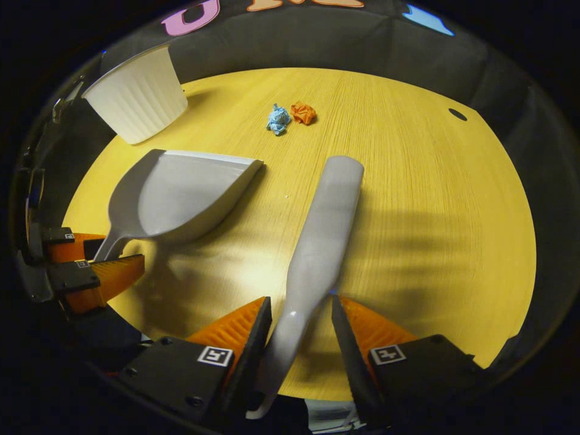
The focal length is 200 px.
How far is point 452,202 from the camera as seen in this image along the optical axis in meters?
0.174

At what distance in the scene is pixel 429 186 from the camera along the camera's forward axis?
0.185 m

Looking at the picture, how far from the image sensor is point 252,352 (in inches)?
2.80

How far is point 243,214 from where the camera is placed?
0.193 meters

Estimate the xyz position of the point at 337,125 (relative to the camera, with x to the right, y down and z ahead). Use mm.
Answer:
(64, -145, 235)

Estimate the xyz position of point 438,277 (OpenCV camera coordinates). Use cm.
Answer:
(14.6, 6.7, 14.0)

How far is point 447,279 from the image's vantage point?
5.42 inches

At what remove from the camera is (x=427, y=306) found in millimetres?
129

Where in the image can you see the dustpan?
(180, 193)

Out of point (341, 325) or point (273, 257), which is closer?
point (341, 325)

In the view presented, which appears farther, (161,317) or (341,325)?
(161,317)

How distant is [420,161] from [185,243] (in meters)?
0.305

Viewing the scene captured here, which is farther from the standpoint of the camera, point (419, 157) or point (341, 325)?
point (419, 157)

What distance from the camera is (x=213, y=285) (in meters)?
0.165

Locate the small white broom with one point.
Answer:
(325, 217)

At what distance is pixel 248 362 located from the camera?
6.2 cm

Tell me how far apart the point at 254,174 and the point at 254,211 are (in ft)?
0.170

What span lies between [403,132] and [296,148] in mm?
167

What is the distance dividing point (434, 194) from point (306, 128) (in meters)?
0.191

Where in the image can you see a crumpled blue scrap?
[277,119]
